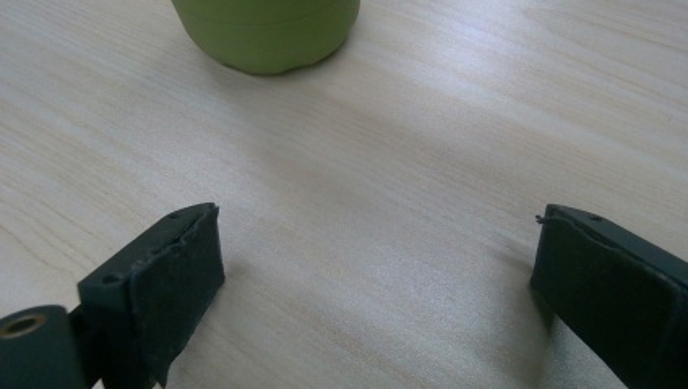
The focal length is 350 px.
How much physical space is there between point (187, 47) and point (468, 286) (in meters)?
0.140

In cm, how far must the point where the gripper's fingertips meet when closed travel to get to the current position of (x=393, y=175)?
1.6

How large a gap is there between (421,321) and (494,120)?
7.7 centimetres

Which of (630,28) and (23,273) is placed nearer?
(23,273)

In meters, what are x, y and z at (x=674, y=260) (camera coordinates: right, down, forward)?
(0.057, 0.011, 0.060)

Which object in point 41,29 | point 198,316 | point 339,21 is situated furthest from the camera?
point 41,29

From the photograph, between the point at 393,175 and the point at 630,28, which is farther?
the point at 630,28

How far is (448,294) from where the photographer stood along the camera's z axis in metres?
0.099

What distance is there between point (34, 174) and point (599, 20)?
0.754ft

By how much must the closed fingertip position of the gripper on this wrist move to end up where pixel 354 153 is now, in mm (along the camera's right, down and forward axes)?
(-5, -21, 9)

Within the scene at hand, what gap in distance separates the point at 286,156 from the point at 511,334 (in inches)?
3.40

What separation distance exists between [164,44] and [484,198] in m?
0.140

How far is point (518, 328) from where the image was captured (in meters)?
0.095

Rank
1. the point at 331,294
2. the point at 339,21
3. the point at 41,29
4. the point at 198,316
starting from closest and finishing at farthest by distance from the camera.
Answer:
the point at 198,316, the point at 331,294, the point at 339,21, the point at 41,29

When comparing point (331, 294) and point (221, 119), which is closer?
point (331, 294)

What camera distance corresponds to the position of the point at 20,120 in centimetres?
12.8

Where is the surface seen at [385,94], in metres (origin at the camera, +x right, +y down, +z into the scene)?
(0.016, -0.038, 0.133)

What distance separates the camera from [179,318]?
0.068 metres

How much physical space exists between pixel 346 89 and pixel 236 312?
87 mm

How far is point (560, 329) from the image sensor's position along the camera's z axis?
9.5 centimetres

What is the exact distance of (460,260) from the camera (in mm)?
104

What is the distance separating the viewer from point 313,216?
11.1 centimetres

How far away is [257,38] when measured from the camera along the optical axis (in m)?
0.117

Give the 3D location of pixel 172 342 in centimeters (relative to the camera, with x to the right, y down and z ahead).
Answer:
(-3.2, 2.8, 6.6)

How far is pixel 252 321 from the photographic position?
0.096 metres

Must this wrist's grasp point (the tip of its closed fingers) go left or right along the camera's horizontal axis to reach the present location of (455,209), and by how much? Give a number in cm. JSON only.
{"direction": "right", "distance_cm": 2.6}

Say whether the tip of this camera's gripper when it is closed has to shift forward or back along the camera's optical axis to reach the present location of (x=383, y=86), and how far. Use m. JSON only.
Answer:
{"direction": "forward", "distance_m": 0.023}
